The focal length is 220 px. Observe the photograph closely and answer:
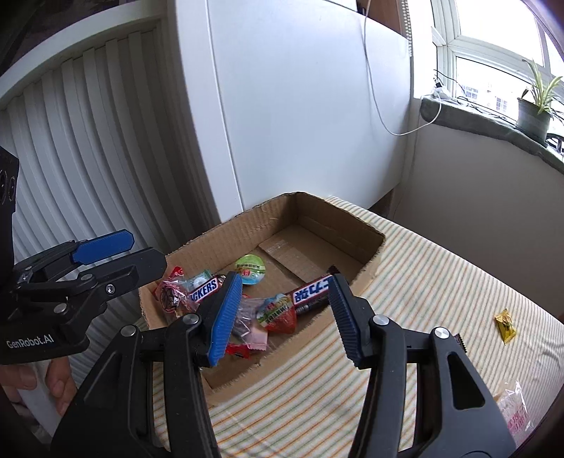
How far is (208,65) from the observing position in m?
0.175

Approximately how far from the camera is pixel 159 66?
0.222 m

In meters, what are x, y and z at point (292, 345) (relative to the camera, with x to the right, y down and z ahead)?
(0.008, 0.103, 0.161)

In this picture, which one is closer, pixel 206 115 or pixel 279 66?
pixel 206 115

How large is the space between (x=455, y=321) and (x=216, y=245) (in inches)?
12.73

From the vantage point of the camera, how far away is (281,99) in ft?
0.863

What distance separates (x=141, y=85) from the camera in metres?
0.226

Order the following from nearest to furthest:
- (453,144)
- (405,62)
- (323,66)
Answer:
(323,66)
(405,62)
(453,144)

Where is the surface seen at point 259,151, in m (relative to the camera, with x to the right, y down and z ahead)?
(-0.032, -0.096, 0.281)

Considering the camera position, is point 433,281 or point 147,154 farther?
point 147,154

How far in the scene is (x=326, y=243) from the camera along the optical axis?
310mm

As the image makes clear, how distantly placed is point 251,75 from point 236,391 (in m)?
0.335

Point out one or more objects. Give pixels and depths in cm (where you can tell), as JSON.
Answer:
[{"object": "strawberry-print packet", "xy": [279, 312], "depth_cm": 20.9}, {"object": "tablecloth", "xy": [423, 282], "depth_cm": 23.6}, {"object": "clear packet", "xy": [513, 412]}, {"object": "green jelly cup", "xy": [250, 270], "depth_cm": 26.0}, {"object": "small yellow candy", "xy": [506, 324]}, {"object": "open cardboard box", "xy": [317, 211], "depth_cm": 30.7}]

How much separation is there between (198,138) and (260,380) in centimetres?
25.7

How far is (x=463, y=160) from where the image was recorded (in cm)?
46.4

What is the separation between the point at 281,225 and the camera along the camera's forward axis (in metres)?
0.337

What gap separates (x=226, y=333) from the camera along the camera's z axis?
3.30 inches

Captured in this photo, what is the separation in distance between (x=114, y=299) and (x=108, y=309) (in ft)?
0.107
